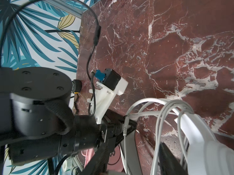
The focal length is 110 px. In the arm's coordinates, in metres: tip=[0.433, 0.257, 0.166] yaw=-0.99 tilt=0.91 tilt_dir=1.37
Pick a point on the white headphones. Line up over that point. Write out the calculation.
White headphones: pixel (201, 141)
Spot straight below the gripper: (183, 122)
Gap right in the picture: about 0.041 m
Gap up in the picture: about -0.004 m
Picture right, in the arm's axes = (cos(yaw), sin(yaw)) = (cos(-0.99), sin(-0.99)) = (0.549, -0.836)
Picture up, in the arm's axes = (-sin(yaw), cos(yaw)) = (0.836, 0.549)
Move = gap right * picture right + gap up * picture up = 0.041 * (0.549, -0.836) + (-0.004) * (0.836, 0.549) = (0.019, -0.036) m
Target = tip + move = (0.433, 0.257) + (0.019, -0.036) = (0.452, 0.221) m
Length of the move = sqrt(0.019^2 + (-0.036)^2) = 0.041 m
Lined up before moving (within 0.02 m)? 0.041 >= 0.02, so no
